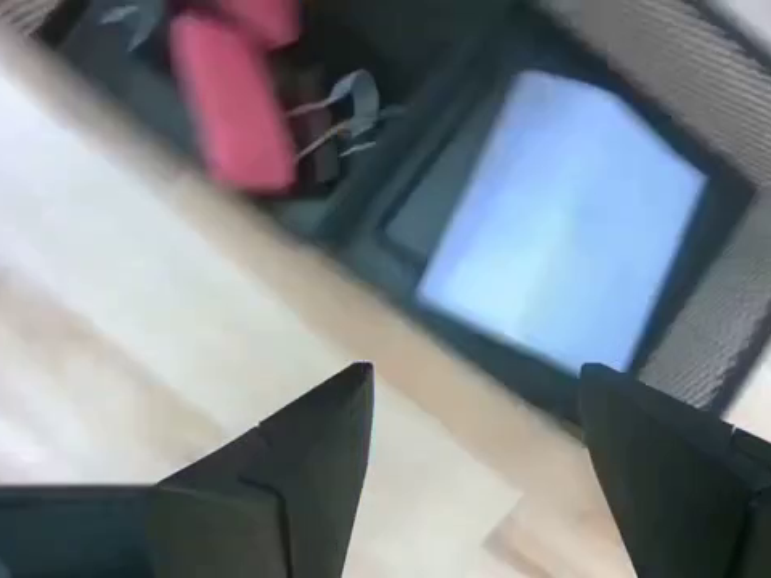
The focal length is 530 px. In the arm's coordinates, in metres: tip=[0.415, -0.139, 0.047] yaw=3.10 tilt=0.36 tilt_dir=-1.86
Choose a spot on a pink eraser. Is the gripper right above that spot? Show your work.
Pink eraser: pixel (222, 71)
Spot straight below the gripper: (444, 345)
Gap right in the image ≈ -0.064 m
Gap up in the image ≈ 0.078 m
Image right, in the arm's axes = (cos(yaw), sin(yaw)) = (cos(3.10), sin(3.10)) = (-0.999, 0.042)
Image up, in the arm's axes = (-sin(yaw), cos(yaw)) = (-0.042, -0.999)
Move = gap right * image right + gap up * image up = -0.064 * (-0.999, 0.042) + 0.078 * (-0.042, -0.999) = (0.061, -0.081) m
Target = tip + move = (0.415, -0.139) + (0.061, -0.081) = (0.476, -0.220) m
Length of the move = sqrt(0.061^2 + (-0.081)^2) = 0.101 m
Lined up (within 0.02 m)? 0.101 >= 0.02, so no
